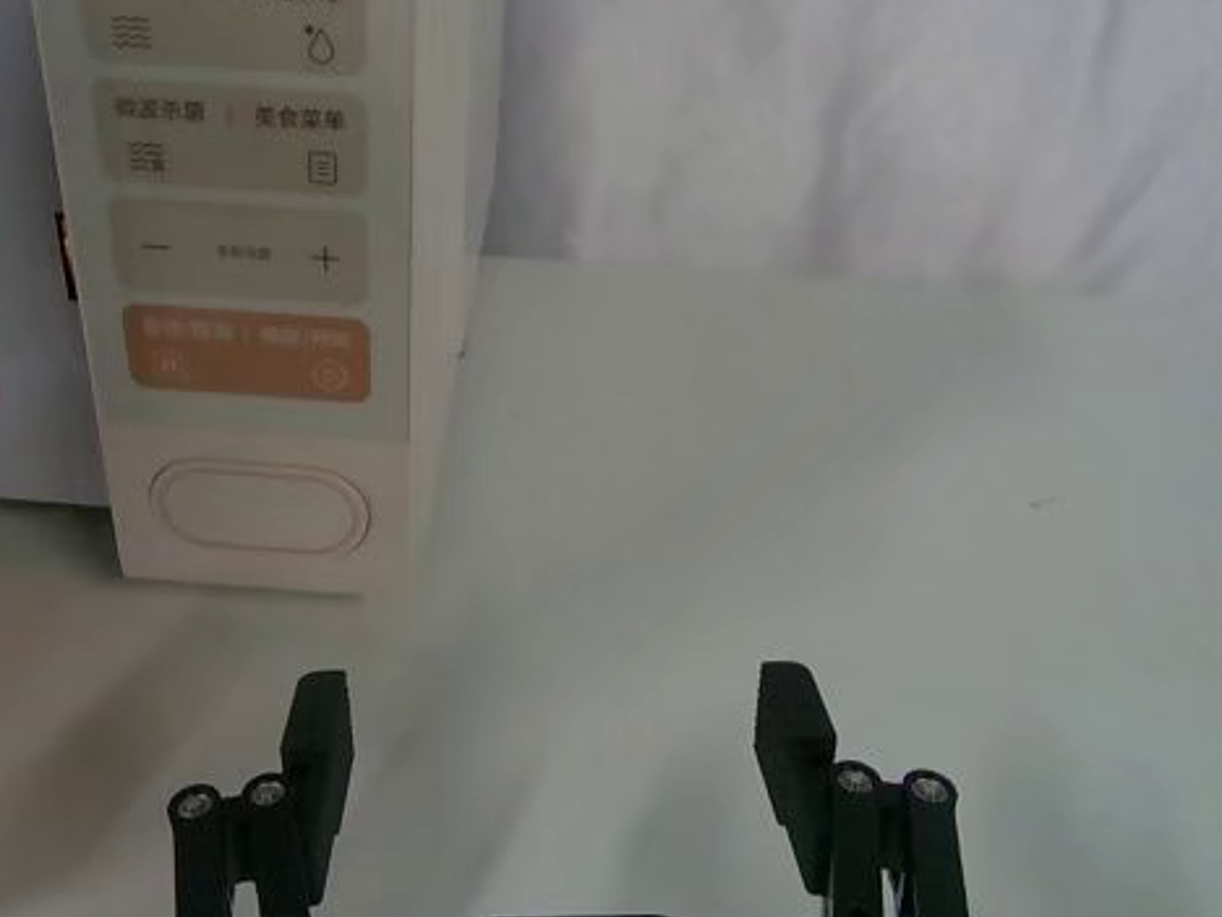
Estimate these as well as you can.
how long is the button Approximately 2.2in
What depth does the camera see the orange key at? Approximately 9.5in
Taking depth into account, what's the distance between the orange key at (249, 356) and the button at (254, 502)? Approximately 1.7in
